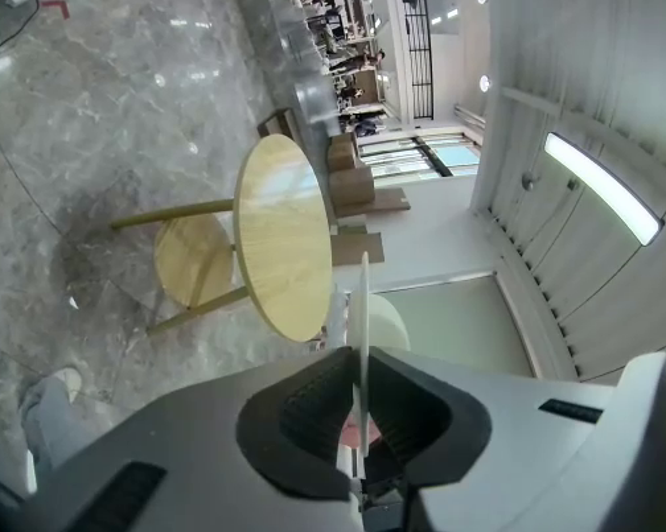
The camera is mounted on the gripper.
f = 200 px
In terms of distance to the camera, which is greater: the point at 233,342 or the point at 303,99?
Given the point at 233,342 and the point at 303,99, the farther one from the lens is the point at 303,99.
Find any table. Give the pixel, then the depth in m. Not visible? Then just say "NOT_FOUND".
283,238, 0.46 meters
